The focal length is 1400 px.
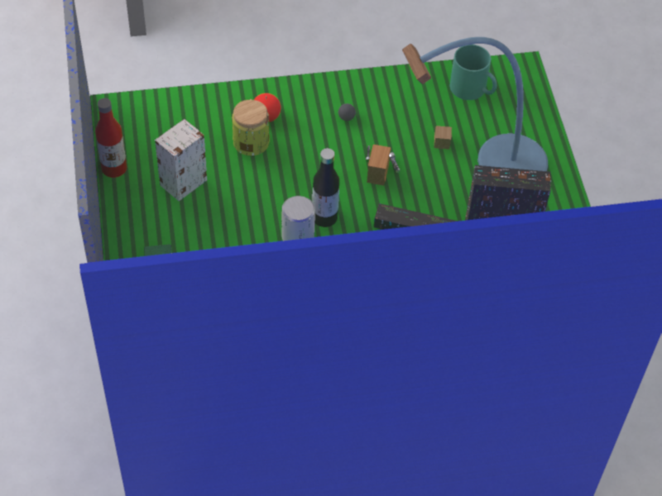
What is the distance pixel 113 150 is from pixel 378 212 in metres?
0.63

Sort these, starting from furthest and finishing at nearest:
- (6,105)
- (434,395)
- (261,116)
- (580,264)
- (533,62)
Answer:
(6,105) → (533,62) → (261,116) → (434,395) → (580,264)

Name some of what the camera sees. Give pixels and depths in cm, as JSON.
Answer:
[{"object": "box", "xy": [507, 192], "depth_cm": 308.0}, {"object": "bottle", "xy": [326, 191], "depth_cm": 312.9}]

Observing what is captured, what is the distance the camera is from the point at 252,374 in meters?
2.81

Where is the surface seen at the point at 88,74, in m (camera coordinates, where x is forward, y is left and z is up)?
(4.486, 0.776, 0.556)

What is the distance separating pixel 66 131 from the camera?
14.261ft

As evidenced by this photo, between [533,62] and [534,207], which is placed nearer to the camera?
[534,207]

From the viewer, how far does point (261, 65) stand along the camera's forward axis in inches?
178.42

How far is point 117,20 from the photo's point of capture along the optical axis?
463.1cm

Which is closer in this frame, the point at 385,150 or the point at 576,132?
the point at 385,150

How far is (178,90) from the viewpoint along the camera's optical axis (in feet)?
11.39

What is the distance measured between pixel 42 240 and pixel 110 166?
91.0 centimetres

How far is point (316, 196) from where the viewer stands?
3158 mm

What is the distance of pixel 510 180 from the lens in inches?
121.17

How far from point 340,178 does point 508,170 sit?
1.431 ft

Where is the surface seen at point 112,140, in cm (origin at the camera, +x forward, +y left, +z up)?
(319.7, 49.8, 24.7)

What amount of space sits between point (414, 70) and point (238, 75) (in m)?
1.66

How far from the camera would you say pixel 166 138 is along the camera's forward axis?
316.4cm
